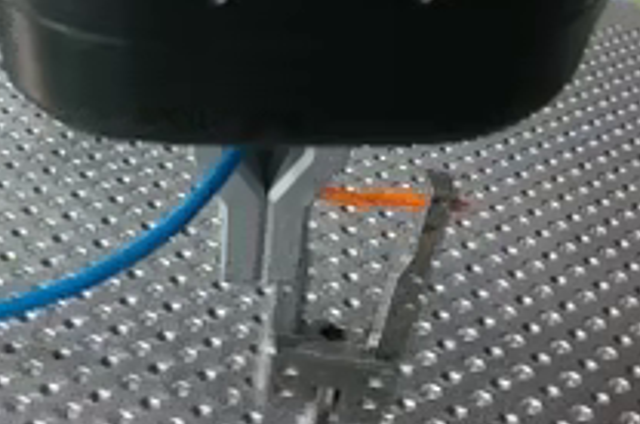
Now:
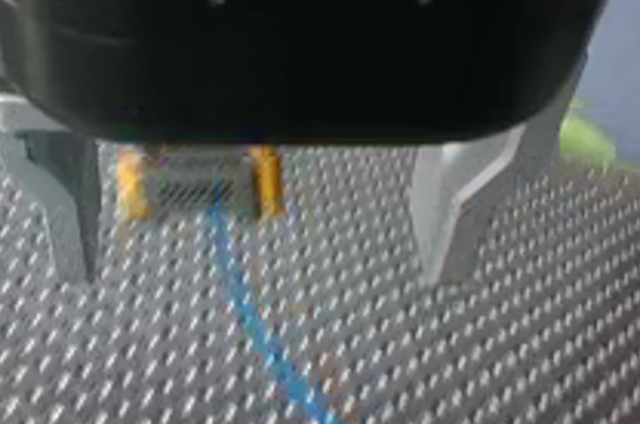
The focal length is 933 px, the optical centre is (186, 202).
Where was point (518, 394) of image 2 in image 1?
[569, 183]
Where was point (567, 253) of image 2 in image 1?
[634, 81]
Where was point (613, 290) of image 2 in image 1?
out of view
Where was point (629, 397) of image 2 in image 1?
out of view
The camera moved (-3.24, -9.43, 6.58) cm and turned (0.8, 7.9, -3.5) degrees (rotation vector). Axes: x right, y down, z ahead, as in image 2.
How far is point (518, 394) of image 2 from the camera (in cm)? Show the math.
Match in image 1: (569, 183)
Lens distortion: small
Without the rotation = (569, 183) rotated by (-0.8, -7.9, 3.5) degrees = (426, 215)
Disparity in y = 215 - 394 = -179 px
Pixels from centre = 215 - 202 = 13 px
Depth = (focal length * move down - pixels from centre * move ahead) / disparity = (933 * (-9.43) - 13 * 6.58) / (-179) = (-8798.19 - 85.54) / (-179) = -8883.73 / (-179) = 49.6 cm
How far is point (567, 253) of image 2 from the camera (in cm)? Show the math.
Match in image 1: (634, 81)
Lens distortion: small
Without the rotation = (634, 81) rotated by (-0.8, -7.9, 3.5) degrees = (490, 123)
Disparity in y = 123 - 253 = -130 px
Pixels from centre = 123 - 202 = -79 px
Depth = (focal length * move down - pixels from centre * move ahead) / disparity = (933 * (-9.43) - (-79) * 6.58) / (-130) = (-8798.19 - (-519.82)) / (-130) = -8278.37 / (-130) = 63.7 cm
